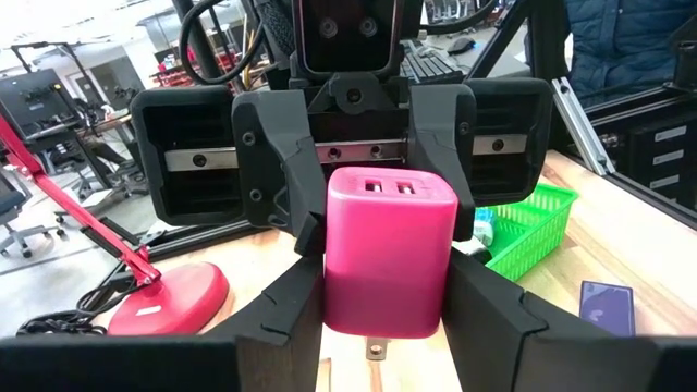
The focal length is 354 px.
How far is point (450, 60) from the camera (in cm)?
94.1
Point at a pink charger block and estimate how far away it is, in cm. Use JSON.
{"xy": [391, 259], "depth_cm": 8.6}
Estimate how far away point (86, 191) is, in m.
4.25
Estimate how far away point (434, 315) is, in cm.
9.0
